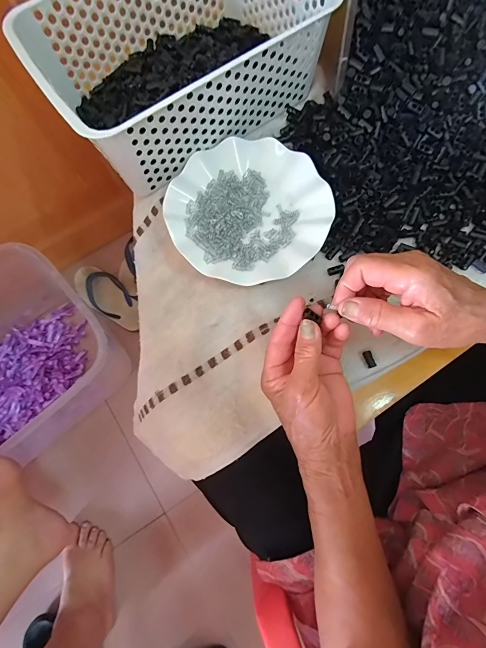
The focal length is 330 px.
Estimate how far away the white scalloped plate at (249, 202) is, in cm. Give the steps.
Endpoints: (162, 211), (335, 211)
Real span: about 20.3 cm
Span in pixels = 335 - 162 = 173 px
Depth = focal length * real span / span in pixels = 330 * 20.3 / 173 = 38.7 cm
